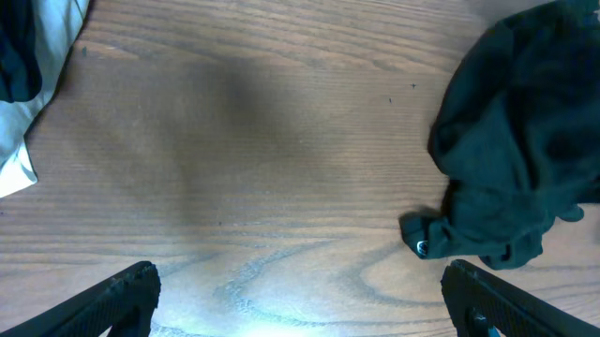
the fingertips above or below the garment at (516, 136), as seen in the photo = below
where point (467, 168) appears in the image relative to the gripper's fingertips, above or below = above
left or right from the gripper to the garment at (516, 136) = right
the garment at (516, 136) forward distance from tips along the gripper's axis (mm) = 230
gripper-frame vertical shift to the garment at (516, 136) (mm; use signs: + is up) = -36
